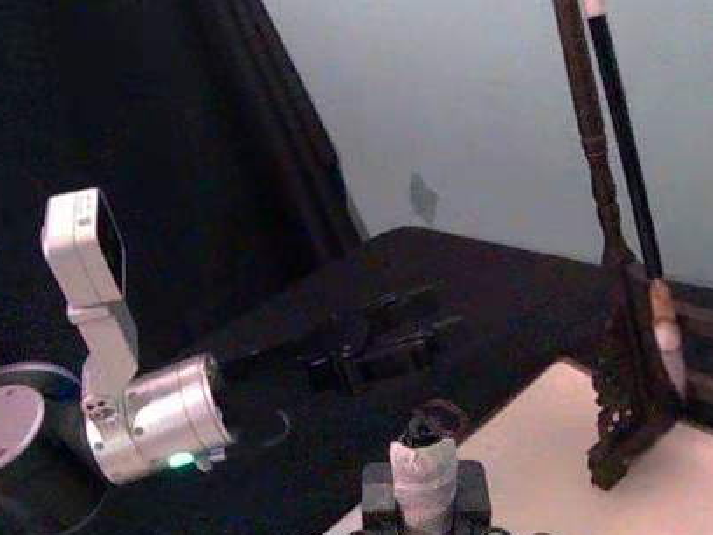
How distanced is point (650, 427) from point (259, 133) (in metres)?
0.726

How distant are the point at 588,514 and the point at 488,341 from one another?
0.221 metres

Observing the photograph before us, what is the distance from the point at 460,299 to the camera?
2.288 feet

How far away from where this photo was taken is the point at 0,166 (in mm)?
843

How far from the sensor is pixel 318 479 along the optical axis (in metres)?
0.531

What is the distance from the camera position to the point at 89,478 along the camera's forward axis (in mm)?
410

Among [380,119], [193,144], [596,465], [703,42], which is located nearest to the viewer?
[596,465]

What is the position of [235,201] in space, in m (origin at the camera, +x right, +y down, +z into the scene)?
(-0.173, -0.094, 0.996)

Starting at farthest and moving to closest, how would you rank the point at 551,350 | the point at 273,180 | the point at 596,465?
the point at 273,180
the point at 551,350
the point at 596,465

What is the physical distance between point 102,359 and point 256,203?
0.670 m

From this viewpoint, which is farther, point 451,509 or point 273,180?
point 273,180

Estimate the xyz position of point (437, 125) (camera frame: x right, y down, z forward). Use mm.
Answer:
(92, -161, 773)

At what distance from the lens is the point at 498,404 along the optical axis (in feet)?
1.708

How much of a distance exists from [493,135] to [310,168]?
38.8 centimetres

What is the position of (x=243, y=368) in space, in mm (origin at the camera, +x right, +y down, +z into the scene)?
(-67, 61, 420)

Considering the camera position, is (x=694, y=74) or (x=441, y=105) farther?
(x=441, y=105)

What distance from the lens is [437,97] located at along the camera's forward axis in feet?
2.441

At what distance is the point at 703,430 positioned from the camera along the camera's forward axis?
420mm

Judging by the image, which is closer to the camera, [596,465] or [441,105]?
[596,465]

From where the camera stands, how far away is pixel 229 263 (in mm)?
1000

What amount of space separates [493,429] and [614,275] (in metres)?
0.171

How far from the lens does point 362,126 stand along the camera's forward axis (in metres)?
0.915

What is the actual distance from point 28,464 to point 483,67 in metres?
0.507
